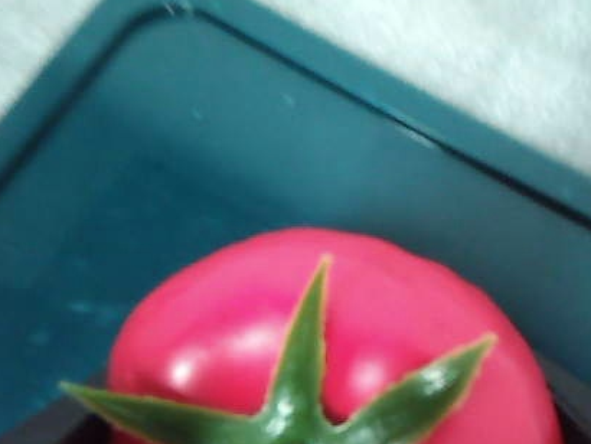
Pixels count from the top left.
(1) Determine whether point (7, 388) is positioned farther from the camera than the tomato @ (335, 421). Answer yes or no.
Solution: Yes.
(2) Determine whether point (584, 94) is positioned farther from the camera than point (108, 423). Answer yes or no.
Solution: Yes.
(3) Determine whether point (567, 36) is positioned farther from the camera than point (339, 395). Answer yes or no.
Solution: Yes.
